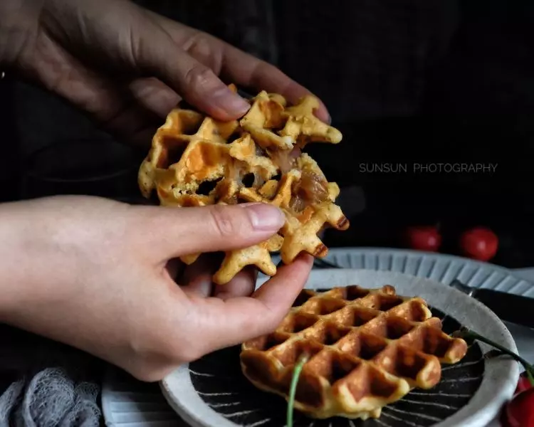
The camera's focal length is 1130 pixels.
Please, the length of the waffle at pixel (351,351)? around 10.5 cm
Report the depth value at the waffle at pixel (351,351). I'd say 54.1 cm.
